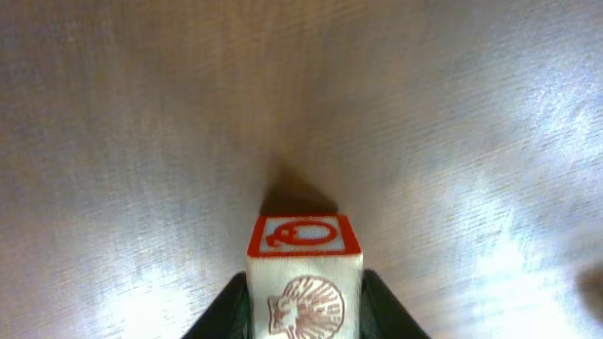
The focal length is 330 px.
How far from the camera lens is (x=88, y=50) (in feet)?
0.281

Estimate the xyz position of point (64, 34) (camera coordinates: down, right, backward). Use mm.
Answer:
(-34, -59, -84)

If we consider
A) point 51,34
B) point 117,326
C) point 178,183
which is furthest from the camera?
point 117,326

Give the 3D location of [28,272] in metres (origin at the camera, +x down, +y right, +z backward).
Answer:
(0.035, -0.093, -0.114)

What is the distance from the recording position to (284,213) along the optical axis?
11.2 cm

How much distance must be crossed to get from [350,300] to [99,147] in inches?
3.24

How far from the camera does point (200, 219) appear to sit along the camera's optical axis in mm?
110

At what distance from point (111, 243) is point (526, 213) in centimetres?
14.7

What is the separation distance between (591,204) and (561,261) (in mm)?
28

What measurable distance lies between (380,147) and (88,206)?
0.307 ft

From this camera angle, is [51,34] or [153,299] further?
[153,299]

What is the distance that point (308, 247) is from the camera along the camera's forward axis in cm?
8.8

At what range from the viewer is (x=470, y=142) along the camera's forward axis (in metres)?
0.106

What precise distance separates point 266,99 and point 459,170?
6.8 centimetres

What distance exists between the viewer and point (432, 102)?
99 mm

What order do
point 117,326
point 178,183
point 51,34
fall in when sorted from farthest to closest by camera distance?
point 117,326, point 178,183, point 51,34

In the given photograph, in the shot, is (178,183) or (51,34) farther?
(178,183)

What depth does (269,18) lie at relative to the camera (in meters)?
0.086

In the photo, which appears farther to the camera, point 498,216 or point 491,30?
point 498,216

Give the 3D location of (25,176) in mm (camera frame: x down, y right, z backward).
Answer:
(2, -82, -99)

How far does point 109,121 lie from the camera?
0.094 m

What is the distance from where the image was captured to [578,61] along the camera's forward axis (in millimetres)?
97
